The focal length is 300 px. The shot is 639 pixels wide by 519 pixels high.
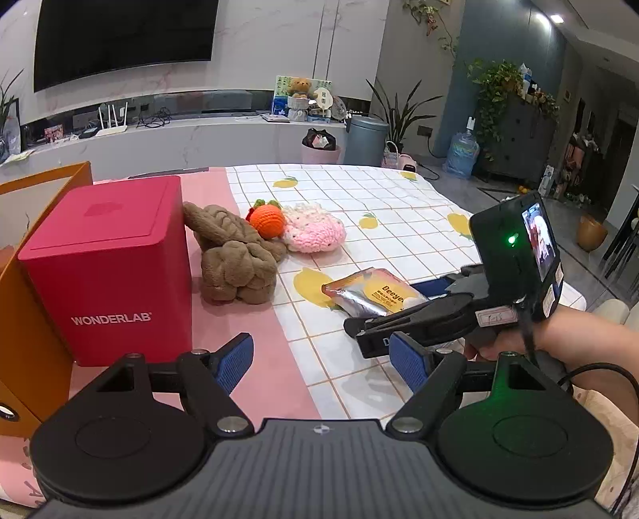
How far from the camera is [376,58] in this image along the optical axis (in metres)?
1.742

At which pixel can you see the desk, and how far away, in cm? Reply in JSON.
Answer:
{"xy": [399, 224], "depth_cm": 46.4}

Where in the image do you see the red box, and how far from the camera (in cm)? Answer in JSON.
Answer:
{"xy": [108, 264], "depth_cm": 14.5}

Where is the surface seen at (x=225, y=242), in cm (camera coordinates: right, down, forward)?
(-8.8, -2.2, 26.5)

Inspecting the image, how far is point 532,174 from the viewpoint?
9.043 ft

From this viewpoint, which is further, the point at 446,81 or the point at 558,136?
the point at 558,136

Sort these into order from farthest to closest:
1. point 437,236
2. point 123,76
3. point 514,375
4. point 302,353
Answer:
point 123,76, point 437,236, point 302,353, point 514,375

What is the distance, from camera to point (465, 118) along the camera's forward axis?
230.8cm

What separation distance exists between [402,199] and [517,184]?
318.0cm

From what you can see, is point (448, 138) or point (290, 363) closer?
point (290, 363)

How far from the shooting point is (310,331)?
0.257m

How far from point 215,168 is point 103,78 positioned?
1547mm

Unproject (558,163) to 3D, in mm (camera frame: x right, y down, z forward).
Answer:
(3162, -1376, 2868)

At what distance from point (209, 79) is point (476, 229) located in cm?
188.3

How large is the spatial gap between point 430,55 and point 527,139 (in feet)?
4.869

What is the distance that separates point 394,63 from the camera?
1.807m

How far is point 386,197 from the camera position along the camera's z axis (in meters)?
0.551

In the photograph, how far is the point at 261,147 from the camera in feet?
5.409

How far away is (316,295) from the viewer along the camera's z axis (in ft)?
0.979
